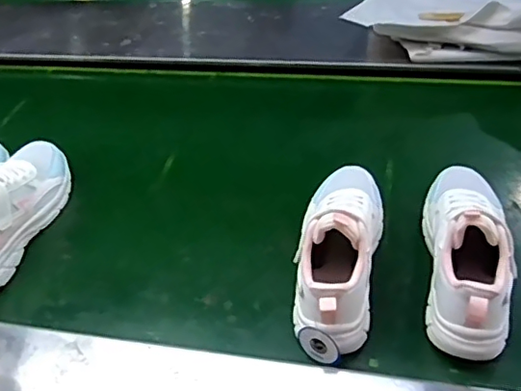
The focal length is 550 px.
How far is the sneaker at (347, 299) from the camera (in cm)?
64.2
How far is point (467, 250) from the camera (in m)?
0.581
